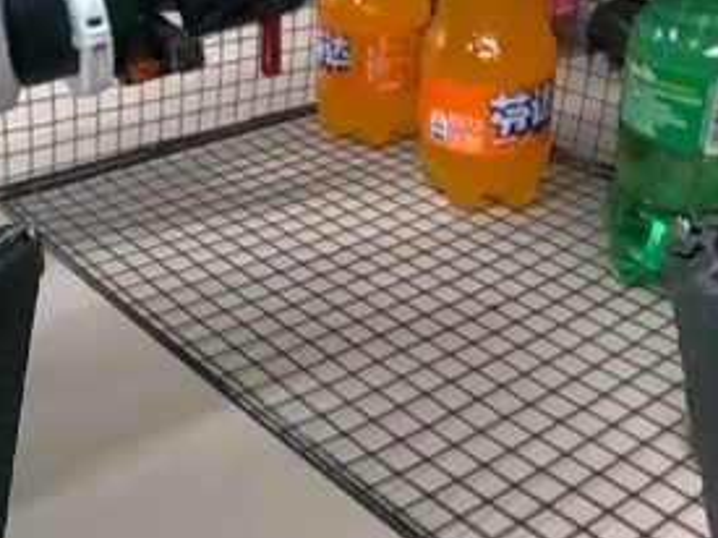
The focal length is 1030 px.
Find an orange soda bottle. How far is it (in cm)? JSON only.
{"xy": [486, 50], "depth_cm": 44.0}
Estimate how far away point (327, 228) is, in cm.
46.2
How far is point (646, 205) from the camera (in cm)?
39.8
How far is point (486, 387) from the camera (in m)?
0.350
